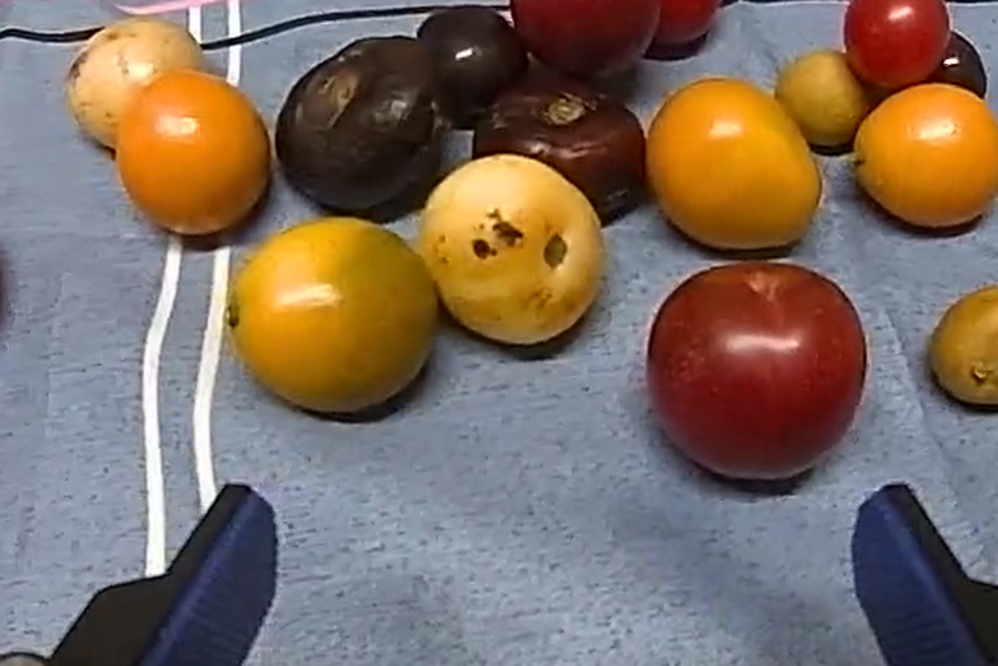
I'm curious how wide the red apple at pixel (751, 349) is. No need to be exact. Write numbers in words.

four centimetres

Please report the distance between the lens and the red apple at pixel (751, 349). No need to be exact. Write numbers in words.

sixteen centimetres

